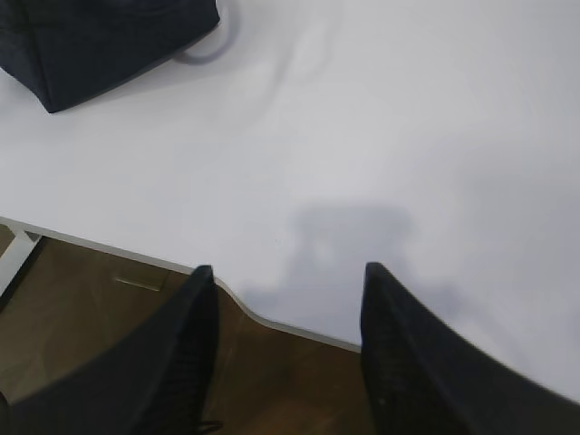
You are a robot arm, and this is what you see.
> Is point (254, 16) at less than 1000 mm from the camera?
yes
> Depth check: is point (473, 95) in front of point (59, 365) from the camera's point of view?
yes
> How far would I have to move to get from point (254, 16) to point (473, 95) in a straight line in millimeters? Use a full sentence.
A straight line from point (254, 16) to point (473, 95) would be 293 mm long.
